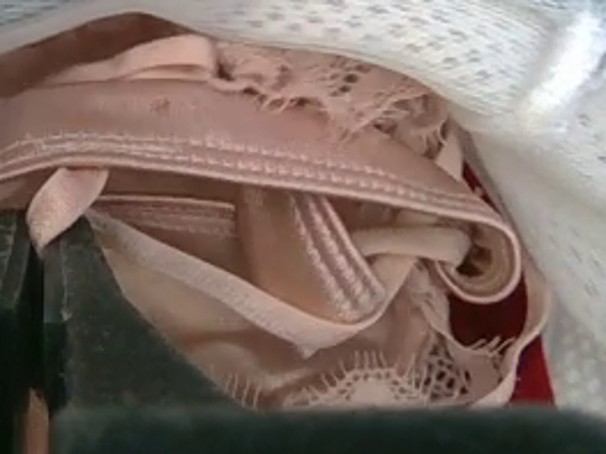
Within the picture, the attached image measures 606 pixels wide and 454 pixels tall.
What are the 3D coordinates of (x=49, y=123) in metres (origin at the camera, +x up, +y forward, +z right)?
(0.015, 0.139, -0.036)

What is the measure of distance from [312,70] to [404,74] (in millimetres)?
13

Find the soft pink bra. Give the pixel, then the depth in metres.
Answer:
[208, 183], 0.148 metres

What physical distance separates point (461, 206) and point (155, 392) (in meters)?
0.087

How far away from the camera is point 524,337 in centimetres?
18.0

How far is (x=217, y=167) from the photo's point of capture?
0.140m

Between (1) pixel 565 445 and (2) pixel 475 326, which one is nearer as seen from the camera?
(1) pixel 565 445

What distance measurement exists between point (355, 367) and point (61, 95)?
2.61 inches

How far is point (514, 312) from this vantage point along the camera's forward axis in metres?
0.181

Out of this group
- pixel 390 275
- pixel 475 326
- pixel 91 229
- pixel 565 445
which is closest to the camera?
pixel 565 445

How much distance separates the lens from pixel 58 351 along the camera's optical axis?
9.2cm

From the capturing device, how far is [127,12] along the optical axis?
0.469 feet

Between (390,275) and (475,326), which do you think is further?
(475,326)

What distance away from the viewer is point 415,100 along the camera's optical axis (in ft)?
0.527

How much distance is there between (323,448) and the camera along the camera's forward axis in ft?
0.115

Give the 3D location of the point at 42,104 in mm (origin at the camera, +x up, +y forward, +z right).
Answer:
(18, 141, -38)

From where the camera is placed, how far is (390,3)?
0.481 ft

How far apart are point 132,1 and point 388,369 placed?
2.99 inches
